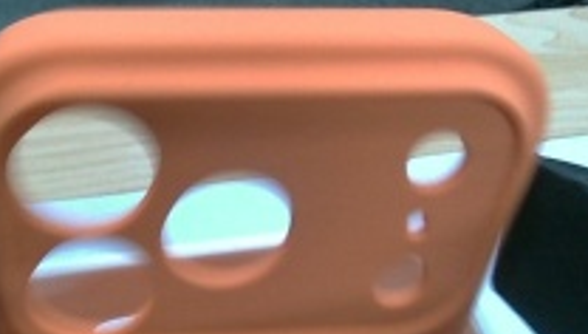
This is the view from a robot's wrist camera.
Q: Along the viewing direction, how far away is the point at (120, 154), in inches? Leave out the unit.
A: 10.4
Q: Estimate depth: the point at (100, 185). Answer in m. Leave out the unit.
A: 0.252
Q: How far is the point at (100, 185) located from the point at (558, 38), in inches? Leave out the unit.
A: 10.4
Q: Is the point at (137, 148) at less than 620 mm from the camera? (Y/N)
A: Y
